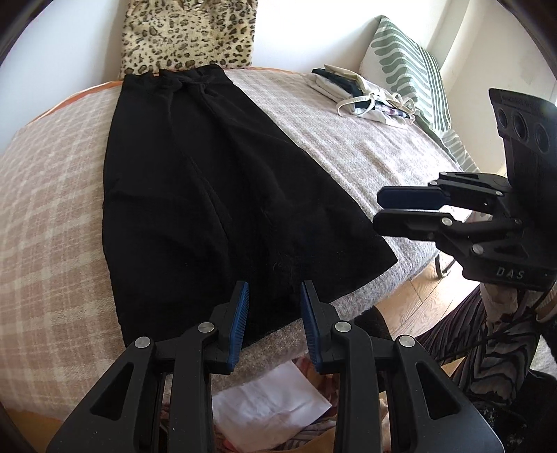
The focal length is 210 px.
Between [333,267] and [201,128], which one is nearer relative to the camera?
[333,267]

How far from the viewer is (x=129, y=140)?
183 millimetres

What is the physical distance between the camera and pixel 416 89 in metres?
0.587

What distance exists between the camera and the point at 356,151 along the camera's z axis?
28.2cm

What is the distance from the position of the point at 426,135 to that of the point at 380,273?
0.677m

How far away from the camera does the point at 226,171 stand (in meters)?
0.184

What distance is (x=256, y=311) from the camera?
12.3cm

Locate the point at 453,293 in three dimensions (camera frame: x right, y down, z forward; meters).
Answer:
(0.795, 0.274, 0.682)

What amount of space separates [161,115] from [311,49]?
0.706m

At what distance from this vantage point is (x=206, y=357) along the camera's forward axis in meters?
0.063

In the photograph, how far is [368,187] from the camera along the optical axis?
23.4 cm

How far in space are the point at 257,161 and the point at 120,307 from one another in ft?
0.555

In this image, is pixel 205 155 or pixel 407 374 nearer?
pixel 407 374

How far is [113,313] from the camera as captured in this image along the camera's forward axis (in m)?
0.102

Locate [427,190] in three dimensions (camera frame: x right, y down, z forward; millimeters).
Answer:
(112, -30, 127)

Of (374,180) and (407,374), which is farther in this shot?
(374,180)

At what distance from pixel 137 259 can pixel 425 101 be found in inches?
44.52
